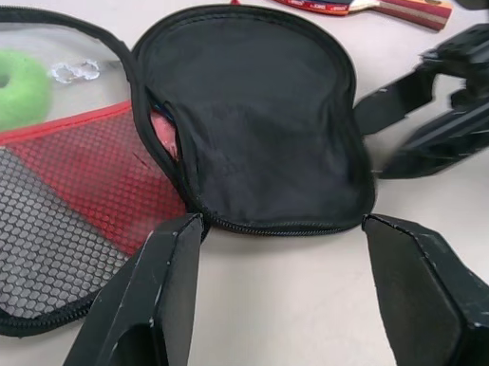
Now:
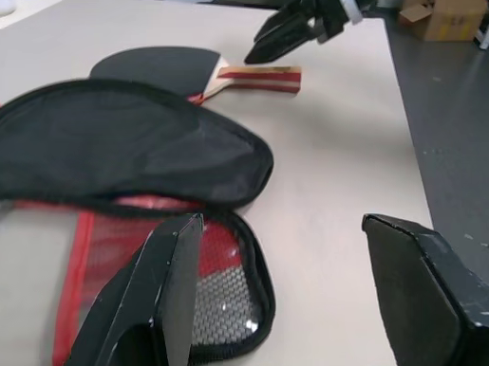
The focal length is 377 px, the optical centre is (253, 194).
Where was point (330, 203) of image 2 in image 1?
hidden
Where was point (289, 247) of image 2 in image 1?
hidden
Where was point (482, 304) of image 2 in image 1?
on the gripper
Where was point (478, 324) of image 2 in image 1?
on the gripper
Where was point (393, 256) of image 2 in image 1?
on the gripper
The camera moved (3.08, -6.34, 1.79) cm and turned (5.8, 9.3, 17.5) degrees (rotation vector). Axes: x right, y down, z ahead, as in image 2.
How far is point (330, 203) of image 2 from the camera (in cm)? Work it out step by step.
In image 1: hidden, so can't triangulate
Estimated depth ≈ 29.2 cm
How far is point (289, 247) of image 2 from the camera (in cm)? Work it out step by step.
In image 1: hidden, so can't triangulate
Estimated depth ≈ 25.8 cm
